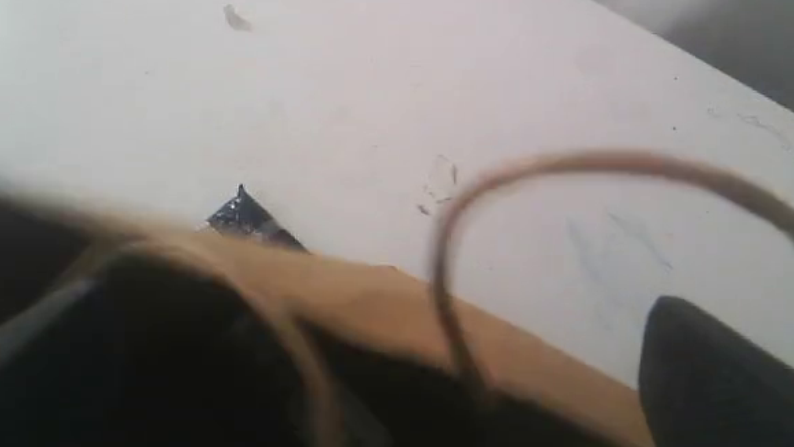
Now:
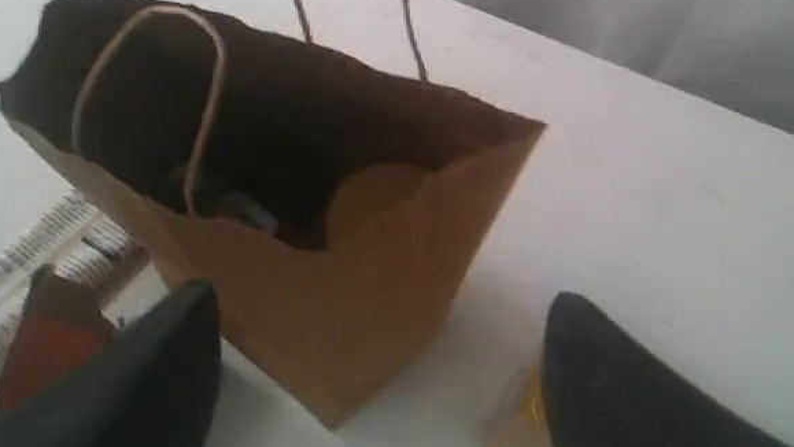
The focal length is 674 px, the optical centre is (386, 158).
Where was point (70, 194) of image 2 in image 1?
hidden
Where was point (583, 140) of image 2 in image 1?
out of view
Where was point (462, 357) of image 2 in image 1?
out of view
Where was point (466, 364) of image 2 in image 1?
out of view
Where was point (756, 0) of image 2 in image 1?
out of view
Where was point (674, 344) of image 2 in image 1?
out of view
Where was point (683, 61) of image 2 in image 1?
out of view
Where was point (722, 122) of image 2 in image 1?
out of view
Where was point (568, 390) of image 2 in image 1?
on the gripper
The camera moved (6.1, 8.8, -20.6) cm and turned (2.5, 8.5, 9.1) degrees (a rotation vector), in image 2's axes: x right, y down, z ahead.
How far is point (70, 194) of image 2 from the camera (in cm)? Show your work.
Same point in image 1: hidden, so can't triangulate
Depth by eye: about 60.3 cm
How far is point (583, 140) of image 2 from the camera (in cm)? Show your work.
Same point in image 1: out of view, so can't triangulate
Depth by eye: about 68.0 cm
